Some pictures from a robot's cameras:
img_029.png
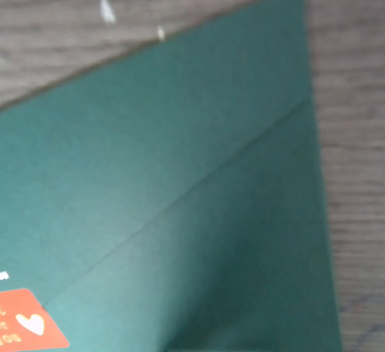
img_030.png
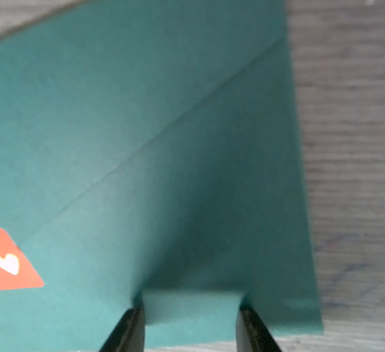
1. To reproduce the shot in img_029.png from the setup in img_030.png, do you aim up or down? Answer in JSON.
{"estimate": "up"}
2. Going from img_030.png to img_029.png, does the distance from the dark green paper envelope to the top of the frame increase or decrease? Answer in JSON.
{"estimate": "increase"}
